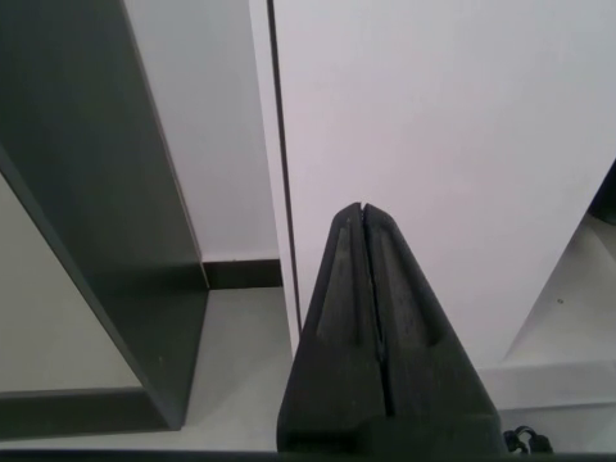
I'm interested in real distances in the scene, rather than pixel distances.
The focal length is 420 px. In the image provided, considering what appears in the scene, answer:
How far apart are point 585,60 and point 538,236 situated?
0.157 m

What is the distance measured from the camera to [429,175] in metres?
0.303

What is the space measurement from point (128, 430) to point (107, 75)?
0.487 meters

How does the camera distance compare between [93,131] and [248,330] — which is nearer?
[93,131]

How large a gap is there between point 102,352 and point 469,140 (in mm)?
422

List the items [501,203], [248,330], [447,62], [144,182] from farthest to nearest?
1. [248,330]
2. [144,182]
3. [501,203]
4. [447,62]

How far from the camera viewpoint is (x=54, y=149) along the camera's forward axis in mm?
361

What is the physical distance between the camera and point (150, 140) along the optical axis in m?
0.567

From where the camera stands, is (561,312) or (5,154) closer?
(5,154)

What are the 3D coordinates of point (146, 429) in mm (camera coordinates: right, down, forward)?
(-233, 289, 622)

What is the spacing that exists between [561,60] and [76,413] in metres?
0.673

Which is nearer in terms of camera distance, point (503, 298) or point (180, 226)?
point (503, 298)

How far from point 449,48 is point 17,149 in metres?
0.306

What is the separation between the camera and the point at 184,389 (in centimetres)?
65.8

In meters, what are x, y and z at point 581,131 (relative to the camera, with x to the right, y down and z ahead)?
(0.189, -0.069, 0.283)

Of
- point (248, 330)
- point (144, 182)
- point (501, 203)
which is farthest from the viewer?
point (248, 330)

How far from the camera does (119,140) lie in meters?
0.477

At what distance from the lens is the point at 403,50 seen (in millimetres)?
240

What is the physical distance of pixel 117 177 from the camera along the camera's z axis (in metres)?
0.468

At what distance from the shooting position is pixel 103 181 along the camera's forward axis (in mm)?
439

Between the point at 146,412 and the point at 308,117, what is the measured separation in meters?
0.500

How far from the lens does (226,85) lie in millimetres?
558

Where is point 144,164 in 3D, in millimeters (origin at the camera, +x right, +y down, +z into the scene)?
(-204, -82, 540)
